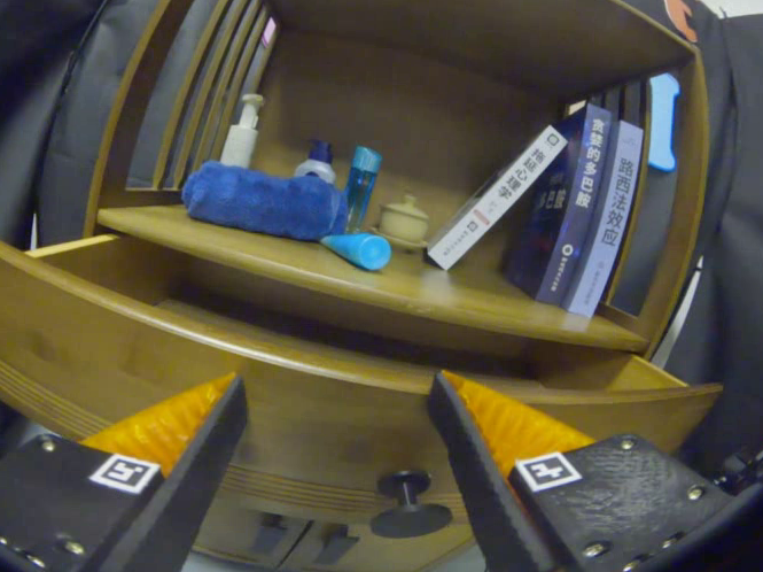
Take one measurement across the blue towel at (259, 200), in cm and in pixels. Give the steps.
Real size ≈ 16.7 cm
Edges: (183, 189), (344, 213)
Size in pixels = sqrt((344 - 183)^2 + (213 - 189)^2) = 163 px
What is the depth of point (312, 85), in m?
0.58
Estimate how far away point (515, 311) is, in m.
0.31
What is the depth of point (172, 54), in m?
0.57
